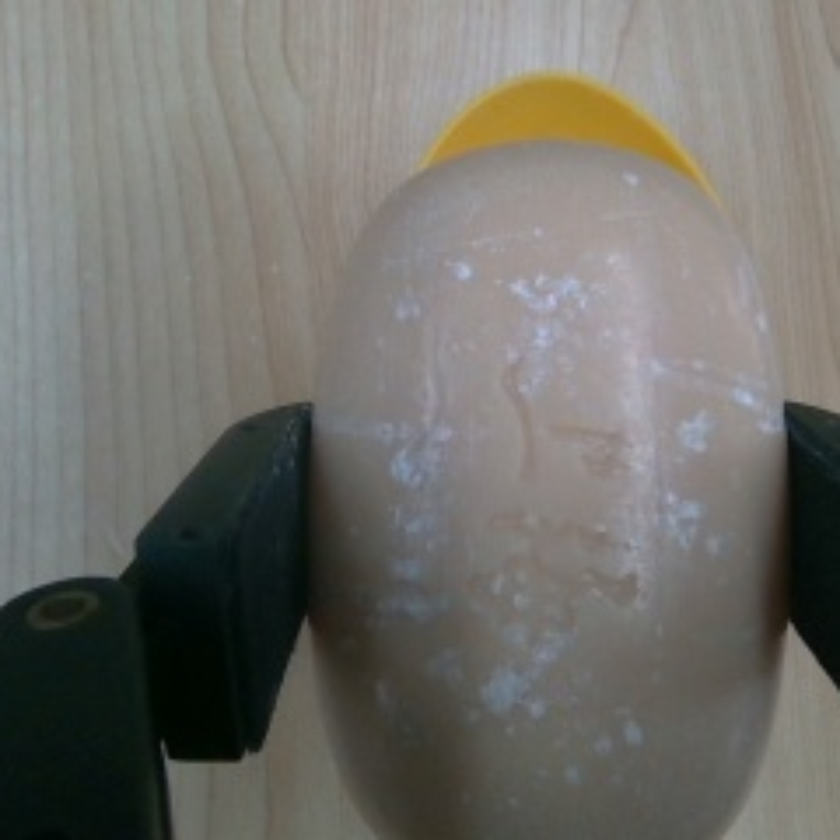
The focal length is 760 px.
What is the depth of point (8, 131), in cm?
18.8
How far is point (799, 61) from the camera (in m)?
0.219
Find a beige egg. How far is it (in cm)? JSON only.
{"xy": [547, 558], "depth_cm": 6.9}
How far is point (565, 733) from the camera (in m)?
0.069
